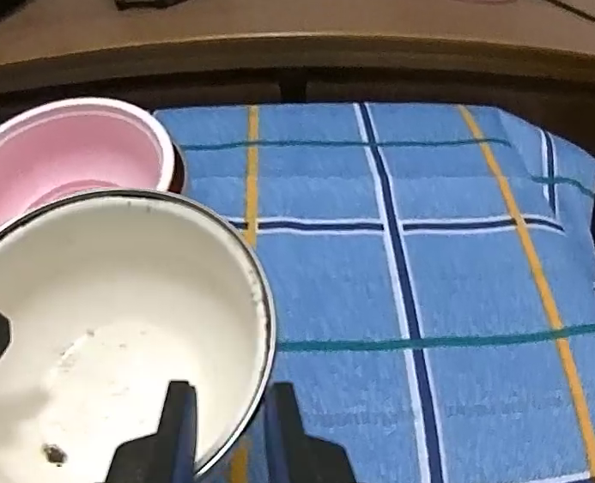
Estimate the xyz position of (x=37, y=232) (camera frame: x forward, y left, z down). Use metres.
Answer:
(0.160, 0.086, -0.004)

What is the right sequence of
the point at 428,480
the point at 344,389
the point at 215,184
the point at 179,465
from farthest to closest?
the point at 215,184 → the point at 344,389 → the point at 428,480 → the point at 179,465

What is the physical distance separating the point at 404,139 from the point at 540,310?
157mm

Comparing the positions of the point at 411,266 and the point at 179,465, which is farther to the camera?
the point at 411,266

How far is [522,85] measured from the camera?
0.412 metres

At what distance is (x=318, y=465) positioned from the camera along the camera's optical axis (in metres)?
0.092

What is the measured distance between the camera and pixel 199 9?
422 millimetres

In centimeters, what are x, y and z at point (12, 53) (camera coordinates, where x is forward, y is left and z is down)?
(38.6, 24.1, -16.8)

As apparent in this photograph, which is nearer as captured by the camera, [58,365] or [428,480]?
[58,365]

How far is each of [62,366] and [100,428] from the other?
0.029 metres

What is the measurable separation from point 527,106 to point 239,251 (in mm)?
372

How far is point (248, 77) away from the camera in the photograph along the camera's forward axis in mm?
407

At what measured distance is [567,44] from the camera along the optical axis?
15.60 inches

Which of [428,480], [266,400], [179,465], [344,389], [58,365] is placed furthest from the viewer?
[344,389]

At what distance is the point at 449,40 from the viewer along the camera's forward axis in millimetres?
384

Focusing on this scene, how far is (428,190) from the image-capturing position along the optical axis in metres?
0.318

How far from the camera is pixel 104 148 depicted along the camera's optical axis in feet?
0.903

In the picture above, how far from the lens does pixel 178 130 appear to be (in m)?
0.364

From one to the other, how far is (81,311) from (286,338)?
103 mm

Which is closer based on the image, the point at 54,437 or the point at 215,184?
the point at 54,437

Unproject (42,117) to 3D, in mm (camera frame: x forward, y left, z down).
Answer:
(259, 138, -70)

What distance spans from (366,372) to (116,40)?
32.1 cm

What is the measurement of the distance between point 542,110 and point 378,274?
27.0cm
